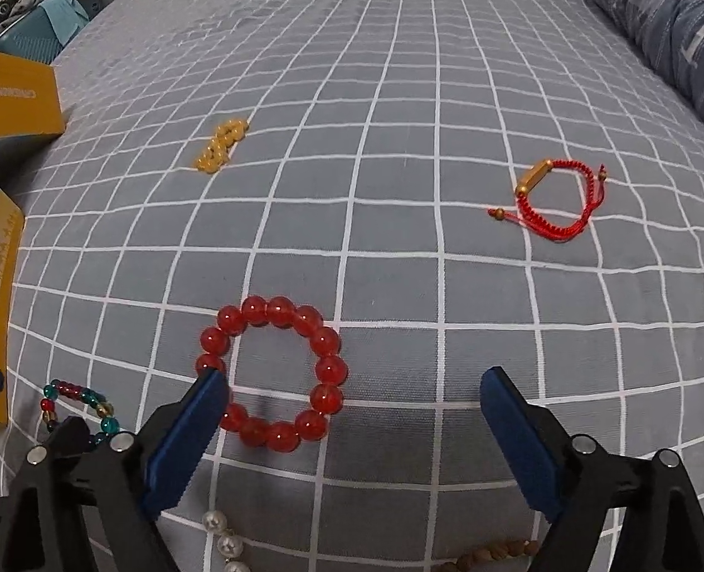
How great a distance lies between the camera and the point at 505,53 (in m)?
0.29

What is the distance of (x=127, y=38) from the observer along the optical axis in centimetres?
50.3

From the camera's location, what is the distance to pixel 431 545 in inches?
4.42

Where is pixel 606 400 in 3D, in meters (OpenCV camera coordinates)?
(0.125, 0.057, 0.128)

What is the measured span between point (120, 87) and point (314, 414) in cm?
51.6

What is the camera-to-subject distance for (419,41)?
0.31m

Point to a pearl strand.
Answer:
[235,558]

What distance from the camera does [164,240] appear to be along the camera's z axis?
0.634 feet

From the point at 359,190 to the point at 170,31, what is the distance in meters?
0.61

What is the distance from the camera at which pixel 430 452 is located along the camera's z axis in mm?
132

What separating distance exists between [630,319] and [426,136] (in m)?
0.17

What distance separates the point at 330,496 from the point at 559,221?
18.9cm

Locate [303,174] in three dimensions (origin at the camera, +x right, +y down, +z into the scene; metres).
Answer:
(-0.031, -0.070, 0.207)

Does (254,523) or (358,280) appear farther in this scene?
(358,280)

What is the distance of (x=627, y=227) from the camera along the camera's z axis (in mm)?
166

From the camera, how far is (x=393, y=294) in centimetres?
16.5

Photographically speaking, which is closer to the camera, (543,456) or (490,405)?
(543,456)

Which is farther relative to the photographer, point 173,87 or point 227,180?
point 173,87
